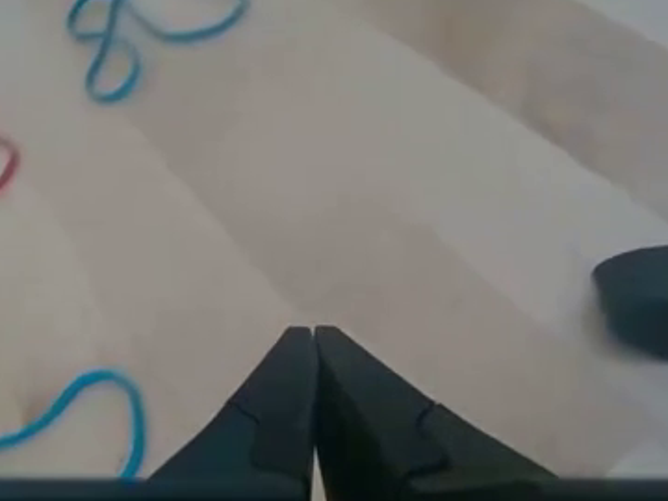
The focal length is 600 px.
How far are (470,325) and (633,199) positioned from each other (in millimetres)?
59

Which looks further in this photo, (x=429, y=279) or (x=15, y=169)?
(x=15, y=169)

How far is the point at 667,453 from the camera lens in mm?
153

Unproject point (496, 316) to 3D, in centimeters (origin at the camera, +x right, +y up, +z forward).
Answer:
(4.4, -1.8, 17.5)

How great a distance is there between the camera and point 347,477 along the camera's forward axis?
0.085 meters

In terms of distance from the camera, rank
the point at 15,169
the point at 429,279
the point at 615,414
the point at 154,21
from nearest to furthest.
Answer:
the point at 615,414
the point at 429,279
the point at 15,169
the point at 154,21

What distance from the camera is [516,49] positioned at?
0.699ft

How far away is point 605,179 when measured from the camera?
187mm

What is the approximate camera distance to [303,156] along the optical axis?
0.212 metres

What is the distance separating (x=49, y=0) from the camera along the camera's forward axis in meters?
0.286

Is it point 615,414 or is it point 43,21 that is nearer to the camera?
point 615,414

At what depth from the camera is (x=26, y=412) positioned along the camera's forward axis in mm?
190

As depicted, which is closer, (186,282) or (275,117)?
(186,282)

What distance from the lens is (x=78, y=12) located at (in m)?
0.276

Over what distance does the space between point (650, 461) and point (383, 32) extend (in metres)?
0.163

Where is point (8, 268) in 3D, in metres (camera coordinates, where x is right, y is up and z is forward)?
(-0.125, -0.007, 0.218)

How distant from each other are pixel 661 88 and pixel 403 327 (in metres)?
0.107

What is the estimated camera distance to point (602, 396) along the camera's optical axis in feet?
0.527

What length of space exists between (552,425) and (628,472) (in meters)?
0.019

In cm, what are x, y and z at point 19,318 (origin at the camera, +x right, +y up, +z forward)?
(-11.5, -2.5, 20.7)

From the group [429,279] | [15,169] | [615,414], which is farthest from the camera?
[15,169]

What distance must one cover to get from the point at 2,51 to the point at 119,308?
16.5cm

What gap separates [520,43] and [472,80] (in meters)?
0.021
